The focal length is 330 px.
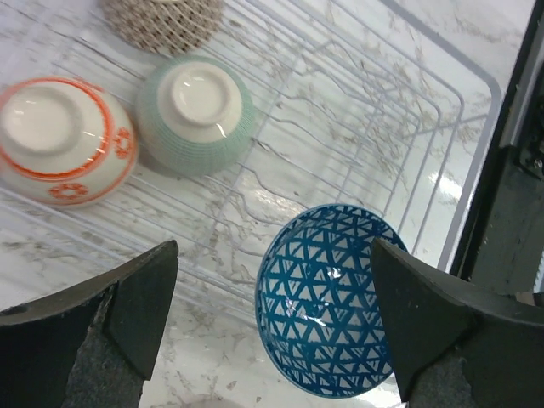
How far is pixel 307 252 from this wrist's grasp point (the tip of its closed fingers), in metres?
0.102

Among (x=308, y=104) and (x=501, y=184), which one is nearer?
(x=308, y=104)

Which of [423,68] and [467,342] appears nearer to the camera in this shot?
[467,342]

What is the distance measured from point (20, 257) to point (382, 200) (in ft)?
1.245

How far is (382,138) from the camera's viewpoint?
1.374 feet

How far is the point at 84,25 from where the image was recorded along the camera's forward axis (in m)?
0.318

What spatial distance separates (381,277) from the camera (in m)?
0.133

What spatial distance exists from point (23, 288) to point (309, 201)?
0.284 m

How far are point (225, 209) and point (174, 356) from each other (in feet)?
0.499

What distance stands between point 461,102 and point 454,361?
0.473 m

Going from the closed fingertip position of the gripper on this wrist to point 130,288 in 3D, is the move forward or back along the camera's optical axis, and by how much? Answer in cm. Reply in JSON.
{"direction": "back", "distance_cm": 4.9}

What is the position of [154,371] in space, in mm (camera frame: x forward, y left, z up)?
(314, 117, -158)

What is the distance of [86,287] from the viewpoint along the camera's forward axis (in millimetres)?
92

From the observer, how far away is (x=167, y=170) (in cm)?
33.2

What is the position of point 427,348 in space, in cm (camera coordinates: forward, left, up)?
(9.3, -4.2, -4.0)

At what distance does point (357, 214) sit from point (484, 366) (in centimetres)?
15.9

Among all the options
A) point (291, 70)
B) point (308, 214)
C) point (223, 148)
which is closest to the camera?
point (308, 214)

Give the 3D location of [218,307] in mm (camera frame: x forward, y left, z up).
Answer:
(339, 59, -104)

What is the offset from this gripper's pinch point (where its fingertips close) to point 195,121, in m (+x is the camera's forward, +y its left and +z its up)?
(0.116, 0.063, 0.085)

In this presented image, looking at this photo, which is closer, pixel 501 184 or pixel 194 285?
pixel 194 285

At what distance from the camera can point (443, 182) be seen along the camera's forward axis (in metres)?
0.447

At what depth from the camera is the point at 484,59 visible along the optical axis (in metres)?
0.491

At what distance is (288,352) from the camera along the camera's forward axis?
0.213 m

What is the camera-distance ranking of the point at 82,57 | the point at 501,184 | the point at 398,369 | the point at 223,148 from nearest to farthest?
the point at 398,369 < the point at 223,148 < the point at 82,57 < the point at 501,184

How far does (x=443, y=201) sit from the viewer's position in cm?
44.4

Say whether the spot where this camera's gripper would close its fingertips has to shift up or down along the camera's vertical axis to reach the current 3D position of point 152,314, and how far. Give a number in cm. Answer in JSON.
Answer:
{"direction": "down", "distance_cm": 2.0}

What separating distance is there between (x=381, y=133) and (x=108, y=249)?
336 millimetres
